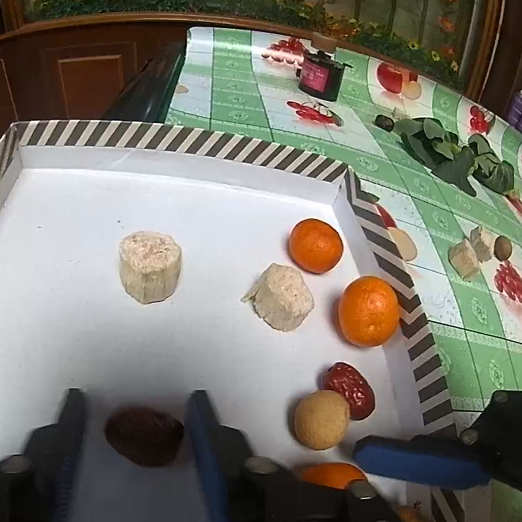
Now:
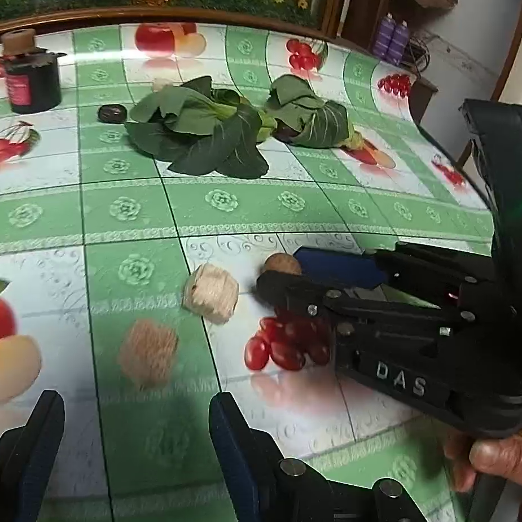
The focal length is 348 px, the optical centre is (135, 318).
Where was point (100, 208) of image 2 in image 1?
[408, 179]
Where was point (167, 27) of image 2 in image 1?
[399, 71]
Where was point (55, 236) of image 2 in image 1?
[392, 184]
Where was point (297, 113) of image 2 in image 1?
[487, 163]
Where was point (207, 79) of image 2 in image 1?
[437, 122]
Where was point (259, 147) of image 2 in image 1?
[468, 178]
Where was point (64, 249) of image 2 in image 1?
[401, 194]
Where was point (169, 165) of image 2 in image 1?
[431, 170]
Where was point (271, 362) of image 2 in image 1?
[504, 291]
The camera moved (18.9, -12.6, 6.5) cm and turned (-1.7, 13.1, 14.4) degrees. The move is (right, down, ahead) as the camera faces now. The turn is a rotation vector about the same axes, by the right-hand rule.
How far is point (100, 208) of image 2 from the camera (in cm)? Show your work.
Match in image 1: (408, 179)
Lens distortion: too large to triangulate
Depth by eye ≈ 22.4 cm
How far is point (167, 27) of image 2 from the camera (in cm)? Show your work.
Match in image 1: (399, 71)
Lens distortion: too large to triangulate
Depth by eye ≈ 32.2 cm
